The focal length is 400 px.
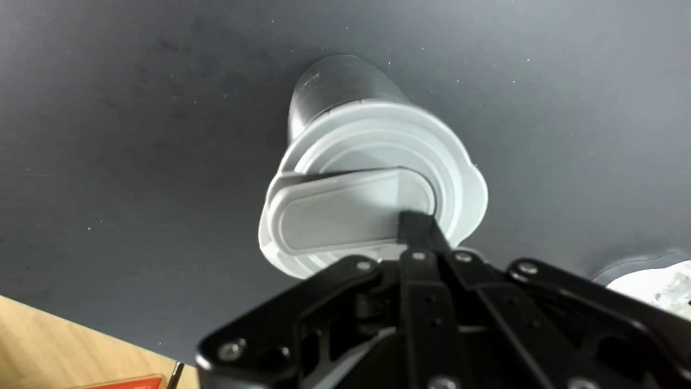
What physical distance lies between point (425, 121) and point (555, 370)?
0.104m

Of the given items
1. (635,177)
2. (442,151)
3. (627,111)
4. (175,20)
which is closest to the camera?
(442,151)

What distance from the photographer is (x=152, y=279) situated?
1.491ft

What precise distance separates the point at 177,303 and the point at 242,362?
1.433 feet

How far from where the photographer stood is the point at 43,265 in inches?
17.19

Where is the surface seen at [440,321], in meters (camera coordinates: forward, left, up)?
(0.090, -0.021, -0.028)

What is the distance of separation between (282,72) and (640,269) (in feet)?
1.573

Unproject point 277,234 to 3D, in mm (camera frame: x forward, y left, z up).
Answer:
(173, 30, -17)

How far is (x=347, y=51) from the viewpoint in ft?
1.217

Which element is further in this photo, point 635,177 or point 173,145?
point 635,177

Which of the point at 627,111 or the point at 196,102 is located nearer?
the point at 196,102

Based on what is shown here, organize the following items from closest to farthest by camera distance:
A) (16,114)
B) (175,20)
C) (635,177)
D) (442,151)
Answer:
(442,151), (175,20), (16,114), (635,177)

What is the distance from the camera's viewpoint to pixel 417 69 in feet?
1.253

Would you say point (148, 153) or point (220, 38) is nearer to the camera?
point (220, 38)

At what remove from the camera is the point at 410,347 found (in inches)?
3.11

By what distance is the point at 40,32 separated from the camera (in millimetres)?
346

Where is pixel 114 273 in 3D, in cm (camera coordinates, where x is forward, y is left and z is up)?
(44.8, 26.3, -8.7)

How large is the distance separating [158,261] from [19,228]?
0.142 m

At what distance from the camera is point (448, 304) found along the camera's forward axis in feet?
0.315

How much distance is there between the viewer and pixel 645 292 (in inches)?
19.30

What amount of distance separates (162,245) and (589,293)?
42.7 centimetres

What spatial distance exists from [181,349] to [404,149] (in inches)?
18.16

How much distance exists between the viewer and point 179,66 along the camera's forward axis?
365 mm
